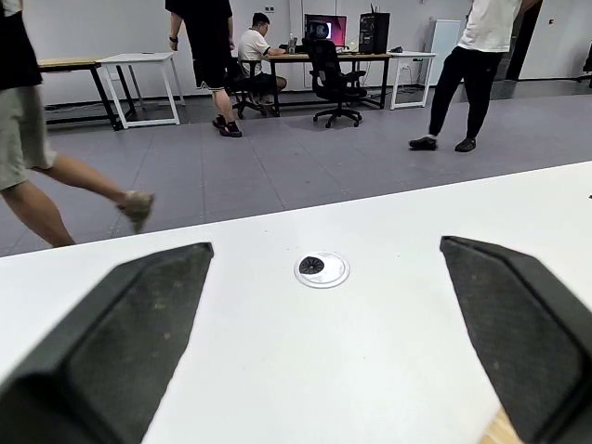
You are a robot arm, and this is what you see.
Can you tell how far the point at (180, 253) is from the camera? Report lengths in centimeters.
8.5 cm
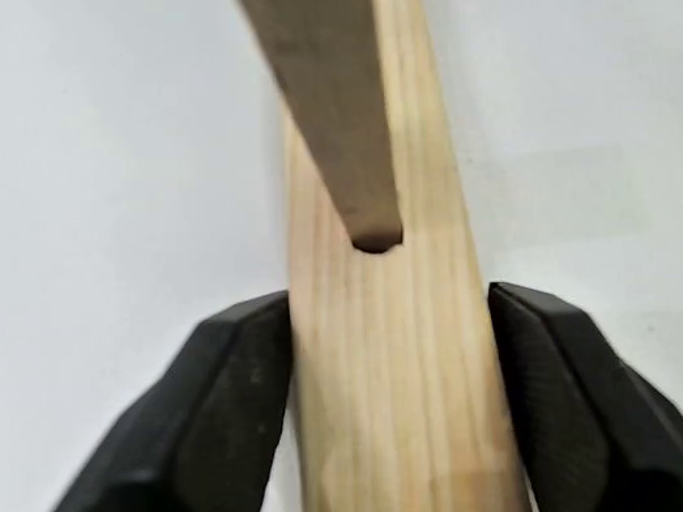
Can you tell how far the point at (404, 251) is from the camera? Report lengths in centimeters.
8.9 cm
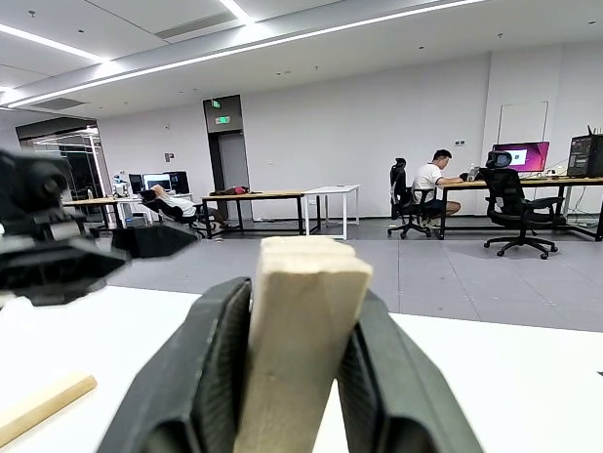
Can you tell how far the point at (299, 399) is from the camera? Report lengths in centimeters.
7.3 cm
